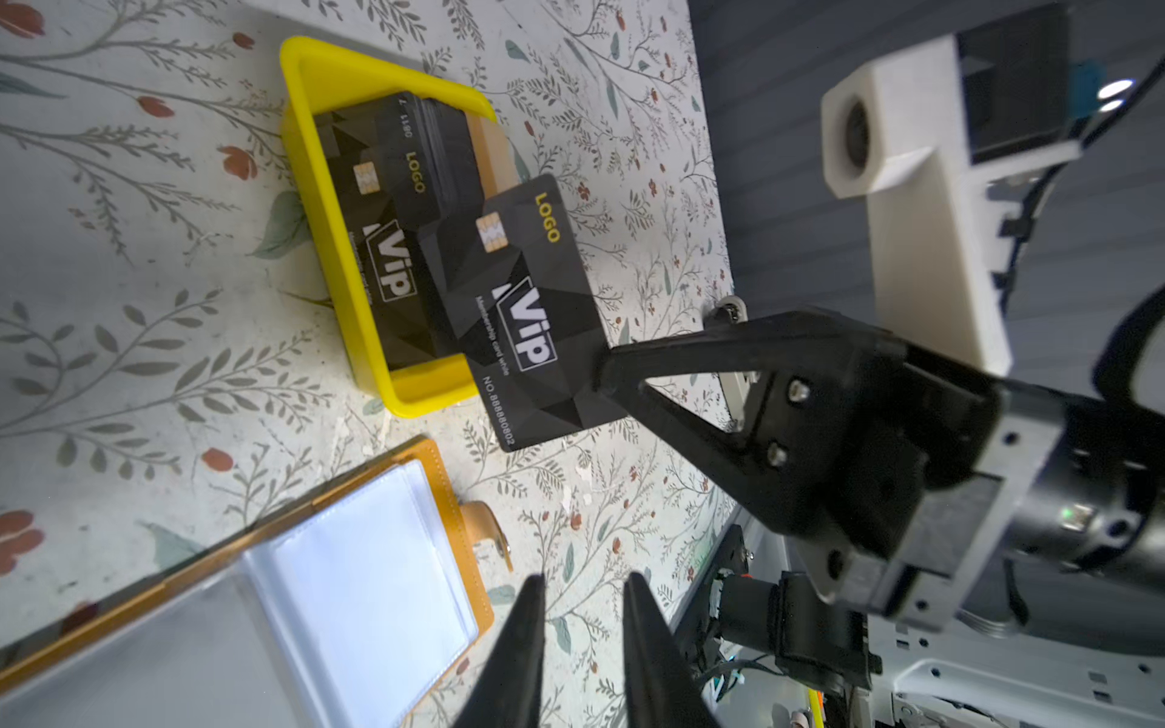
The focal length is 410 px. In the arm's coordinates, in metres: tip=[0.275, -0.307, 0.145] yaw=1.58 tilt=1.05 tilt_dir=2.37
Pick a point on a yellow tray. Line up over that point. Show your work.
Yellow tray: at (334, 77)
Spot straight below the gripper: (349, 537)
Gap right in the image ≈ -0.037 m
Gap up in the image ≈ 0.160 m
Image right, in the arm's axes = (cos(yaw), sin(yaw)) = (cos(1.58), sin(1.58)) = (-0.009, 1.000)
Image up, in the arm's axes = (-sin(yaw), cos(yaw)) = (-1.000, -0.009)
Move = gap right × image right + gap up × image up = -0.037 × (-0.009, 1.000) + 0.160 × (-1.000, -0.009) = (-0.160, -0.038) m
Goal = tip + move = (0.275, -0.307) + (-0.160, -0.038) = (0.115, -0.345) m
Length of the move = √((-0.160)² + (-0.038)²) = 0.164 m
Lined up before moving (within 0.02 m)? 0.164 ≥ 0.02, so no
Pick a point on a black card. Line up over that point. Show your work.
Black card: at (503, 261)
Spot straight below the gripper: (349, 537)
Gap right in the image ≈ 0.008 m
Gap up in the image ≈ 0.093 m
Image right, in the arm's axes = (cos(yaw), sin(yaw)) = (cos(1.58), sin(1.58)) = (-0.009, 1.000)
Image up, in the arm's axes = (-sin(yaw), cos(yaw)) = (-1.000, -0.009)
Move = gap right × image right + gap up × image up = 0.008 × (-0.009, 1.000) + 0.093 × (-1.000, -0.009) = (-0.093, 0.007) m
Goal = tip + move = (0.275, -0.307) + (-0.093, 0.007) = (0.182, -0.300) m
Length of the move = √((-0.093)² + 0.007²) = 0.093 m
Lined up before moving (within 0.02 m)? 0.093 ≥ 0.02, so no
